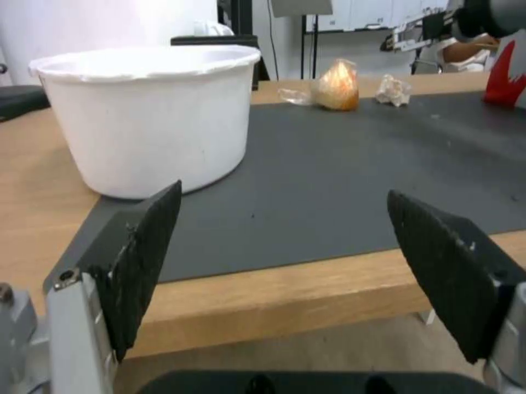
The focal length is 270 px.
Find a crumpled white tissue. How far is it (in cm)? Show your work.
Position in the image: (393, 90)
Opposite edges: (379, 86), (409, 99)
Apparent span = sqrt((409 - 379)**2 + (99 - 86)**2) = 33 px
True span ~ 6.0 cm
Distance = focal length * true span / apparent span = 270 * 6.0 / 33 = 49.1 cm
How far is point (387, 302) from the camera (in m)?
0.179
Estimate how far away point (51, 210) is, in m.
0.249
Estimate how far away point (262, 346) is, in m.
1.076
